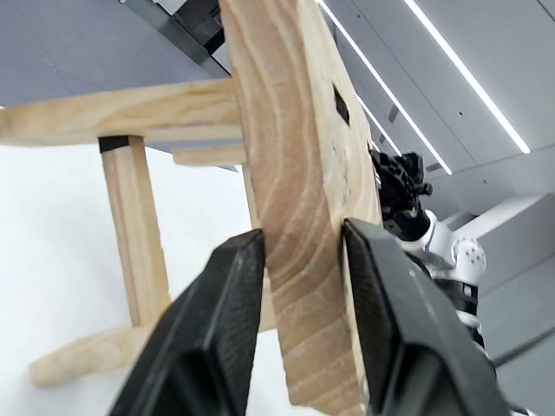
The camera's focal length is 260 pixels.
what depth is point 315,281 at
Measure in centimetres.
9.5cm

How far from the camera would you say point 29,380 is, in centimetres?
20.4cm

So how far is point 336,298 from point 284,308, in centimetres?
2.0cm

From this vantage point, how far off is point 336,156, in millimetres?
102mm

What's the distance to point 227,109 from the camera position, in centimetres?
12.5cm

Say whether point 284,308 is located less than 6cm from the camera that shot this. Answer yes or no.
no

